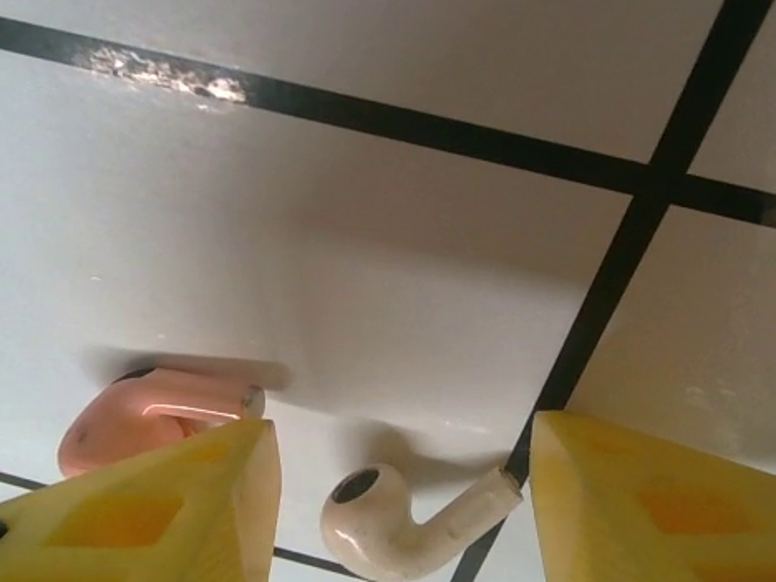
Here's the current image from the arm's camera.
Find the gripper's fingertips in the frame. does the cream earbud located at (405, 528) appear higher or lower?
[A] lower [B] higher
[A]
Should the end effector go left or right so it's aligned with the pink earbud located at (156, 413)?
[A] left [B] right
[A]
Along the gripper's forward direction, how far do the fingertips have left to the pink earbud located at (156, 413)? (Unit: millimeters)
6 millimeters
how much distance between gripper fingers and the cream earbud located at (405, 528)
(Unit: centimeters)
1.6 centimeters
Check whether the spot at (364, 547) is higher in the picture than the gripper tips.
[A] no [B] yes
[A]
